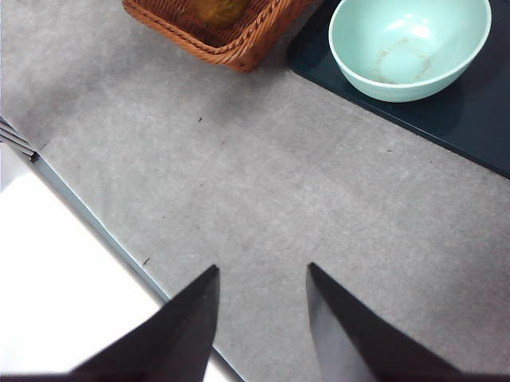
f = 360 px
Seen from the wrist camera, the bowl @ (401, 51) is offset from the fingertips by 13 cm to the right.
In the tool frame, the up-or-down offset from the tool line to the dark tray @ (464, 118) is 2 cm up.
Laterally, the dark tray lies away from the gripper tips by 17 cm to the right.
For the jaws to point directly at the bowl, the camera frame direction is up.
